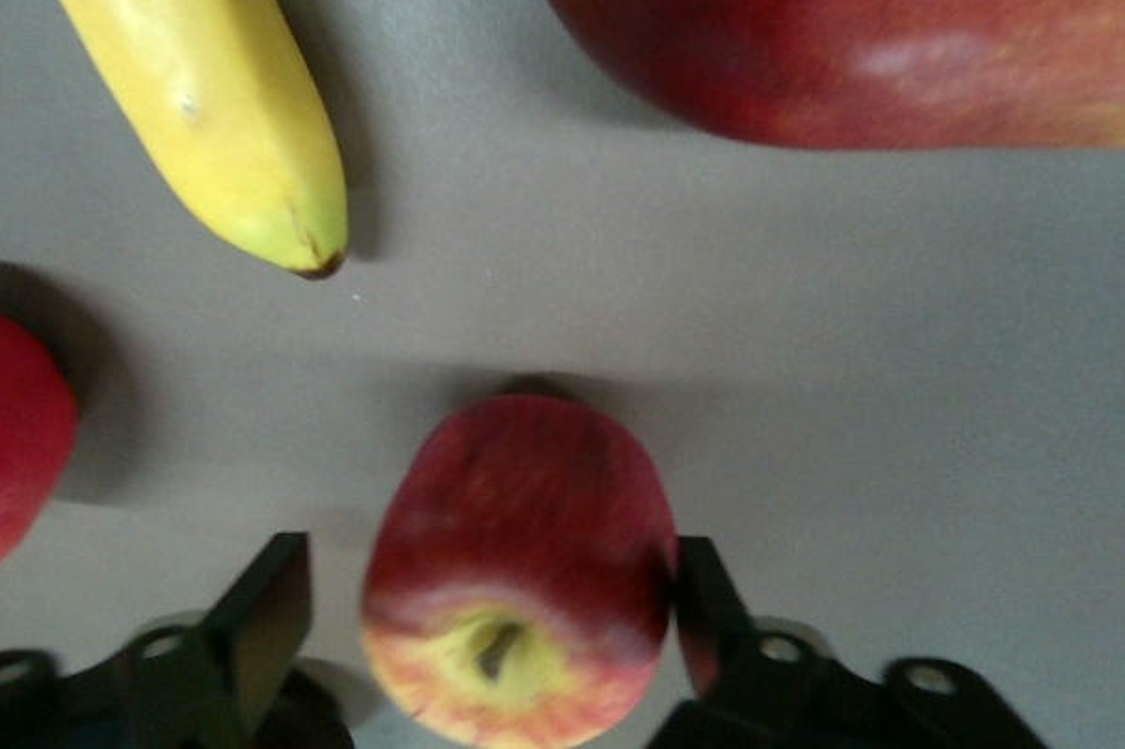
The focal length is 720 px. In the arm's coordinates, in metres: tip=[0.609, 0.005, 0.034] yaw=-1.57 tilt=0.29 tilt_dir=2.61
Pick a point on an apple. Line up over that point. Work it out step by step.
Apple: at (516, 584)
Where the gripper would land: (490, 583)
Offset right in the picture ≈ 0.011 m
Offset up in the picture ≈ 0.022 m
Picture right, in the arm's axes = (cos(yaw), sin(yaw)) = (cos(-1.57), sin(-1.57)) = (0.001, -1.000)
Picture up, in the arm's axes = (-sin(yaw), cos(yaw)) = (1.000, 0.001)
Move = offset right * picture right + offset up * picture up = 0.011 * (0.001, -1.000) + 0.022 * (1.000, 0.001) = (0.022, -0.011) m
Goal = tip + move = (0.609, 0.005) + (0.022, -0.011) = (0.631, -0.006) m
Length of the move = sqrt(0.022^2 + (-0.011)^2) = 0.025 m
Already lined up (within 0.02 m)? 0.025 >= 0.02, so no
